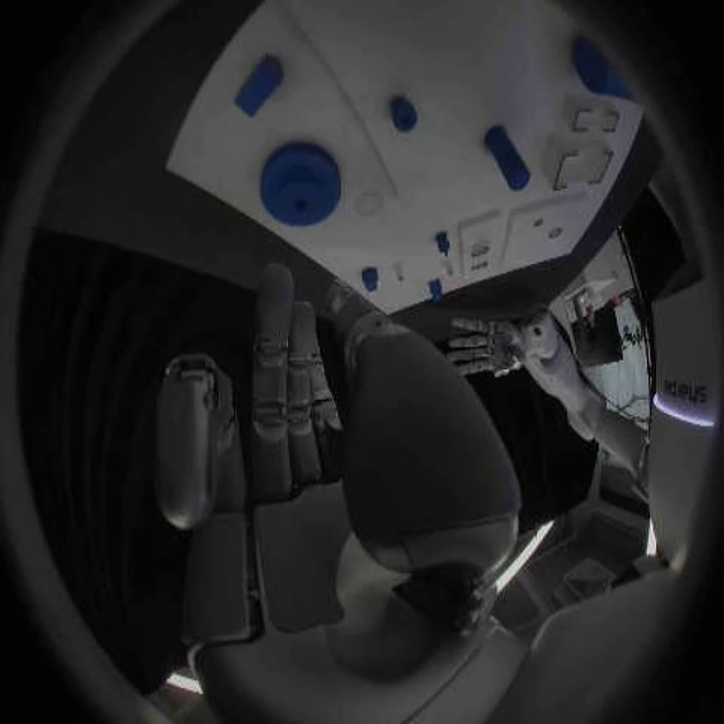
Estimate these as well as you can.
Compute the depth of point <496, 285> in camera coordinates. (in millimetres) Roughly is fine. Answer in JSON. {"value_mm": 356}
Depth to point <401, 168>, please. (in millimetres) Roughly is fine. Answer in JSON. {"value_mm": 120}
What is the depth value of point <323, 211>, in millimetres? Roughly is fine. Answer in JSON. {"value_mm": 142}
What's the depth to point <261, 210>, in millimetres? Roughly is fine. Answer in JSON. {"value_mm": 144}
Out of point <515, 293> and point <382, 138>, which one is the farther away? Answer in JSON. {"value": "point <515, 293>"}
